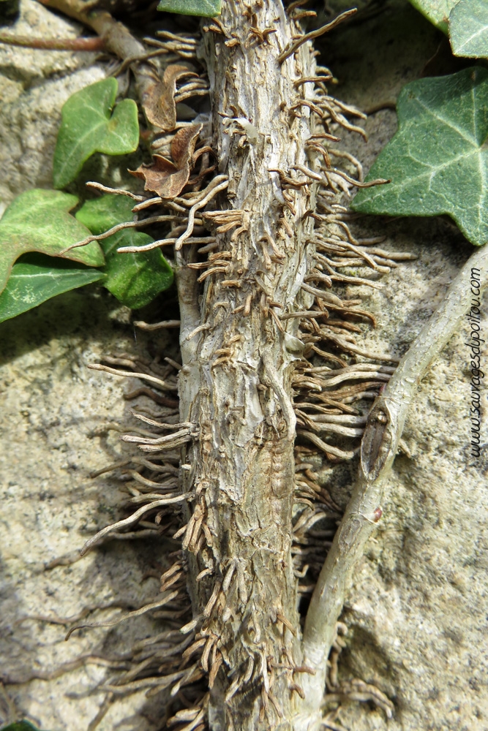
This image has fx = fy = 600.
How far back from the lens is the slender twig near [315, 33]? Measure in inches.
5.0
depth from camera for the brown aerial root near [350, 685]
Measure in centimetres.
14.5
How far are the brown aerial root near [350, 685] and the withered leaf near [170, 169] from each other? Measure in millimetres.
130
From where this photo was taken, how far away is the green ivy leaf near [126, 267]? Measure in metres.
0.142
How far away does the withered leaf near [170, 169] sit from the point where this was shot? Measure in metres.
0.139
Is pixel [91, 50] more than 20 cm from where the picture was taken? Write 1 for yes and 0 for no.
0
